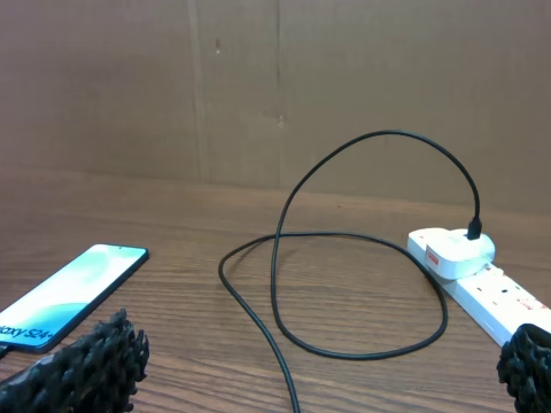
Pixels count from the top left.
- Given the gripper's current pointing direction, how far ahead of the fingertips is the phone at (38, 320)?
- 19.2 centimetres
- What lateral offset separates the phone from the gripper's fingertips?
- Left: 27.3 centimetres
